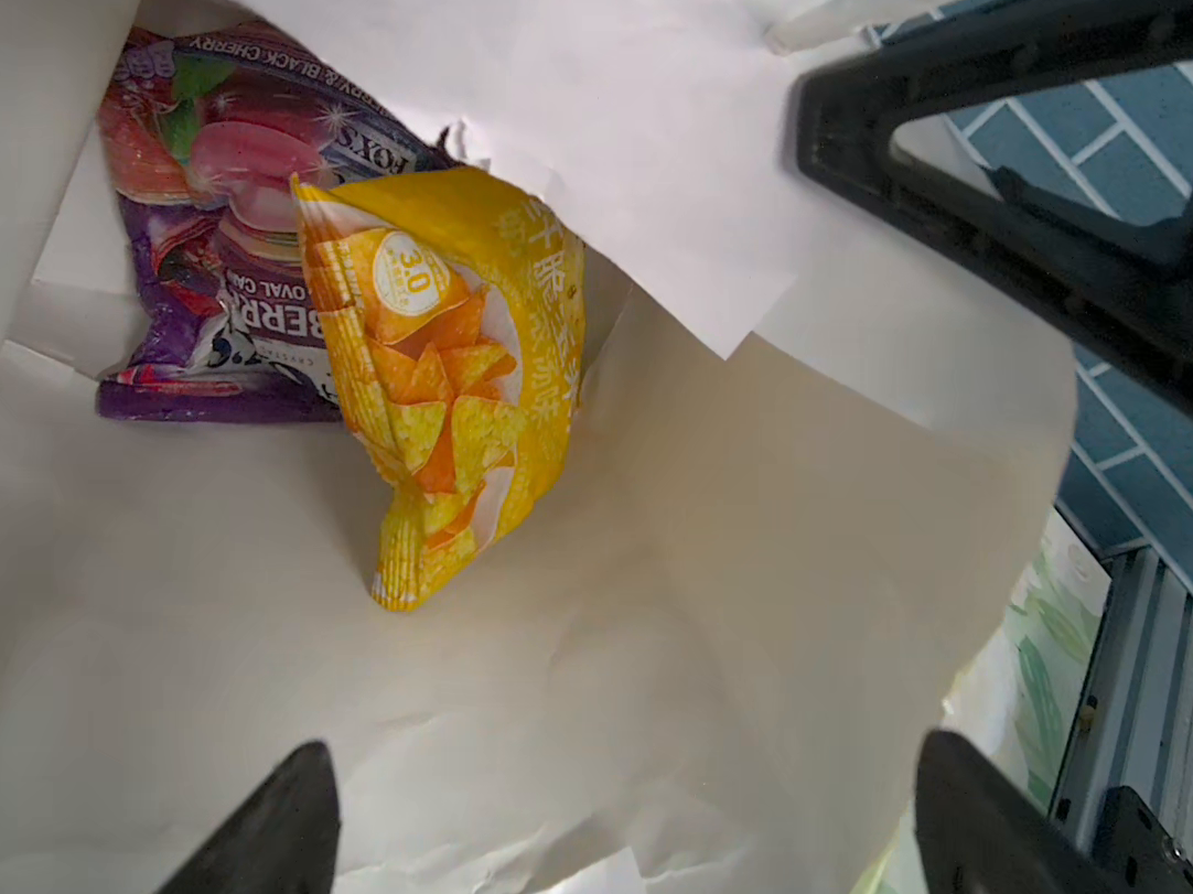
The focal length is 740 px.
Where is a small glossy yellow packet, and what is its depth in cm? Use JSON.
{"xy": [443, 262], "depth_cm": 20.8}
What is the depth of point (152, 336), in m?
0.27
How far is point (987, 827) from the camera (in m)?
0.07
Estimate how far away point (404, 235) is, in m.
0.20
